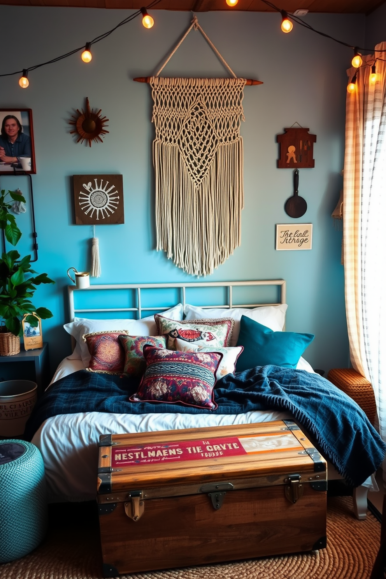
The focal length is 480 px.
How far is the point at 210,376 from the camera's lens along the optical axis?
2529 millimetres

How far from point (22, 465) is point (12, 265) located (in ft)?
4.50

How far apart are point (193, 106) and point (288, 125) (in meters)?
0.66

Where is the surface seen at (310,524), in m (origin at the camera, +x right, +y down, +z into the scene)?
(0.51, 1.01, 2.07)

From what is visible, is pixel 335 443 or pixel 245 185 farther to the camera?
pixel 245 185

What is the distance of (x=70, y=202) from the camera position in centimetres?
323

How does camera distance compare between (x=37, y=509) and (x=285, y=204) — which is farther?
(x=285, y=204)

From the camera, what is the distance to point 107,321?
10.4 feet

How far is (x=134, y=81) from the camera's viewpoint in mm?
3148

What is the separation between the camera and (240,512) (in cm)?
201

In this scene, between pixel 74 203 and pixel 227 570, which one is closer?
pixel 227 570

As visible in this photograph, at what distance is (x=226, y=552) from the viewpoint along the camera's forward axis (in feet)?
6.68

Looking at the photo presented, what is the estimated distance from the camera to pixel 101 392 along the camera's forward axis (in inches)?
100

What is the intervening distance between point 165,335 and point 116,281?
60cm

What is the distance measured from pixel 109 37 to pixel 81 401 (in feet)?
7.48

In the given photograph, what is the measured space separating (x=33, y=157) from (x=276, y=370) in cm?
204

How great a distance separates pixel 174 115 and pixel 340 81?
117 centimetres

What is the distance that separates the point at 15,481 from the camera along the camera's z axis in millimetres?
2004

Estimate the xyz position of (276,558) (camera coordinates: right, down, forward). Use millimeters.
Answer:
(365, 1171, 2102)

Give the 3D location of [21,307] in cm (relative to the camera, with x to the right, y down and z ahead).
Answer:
(-105, 11, 294)

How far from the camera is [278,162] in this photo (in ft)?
10.9
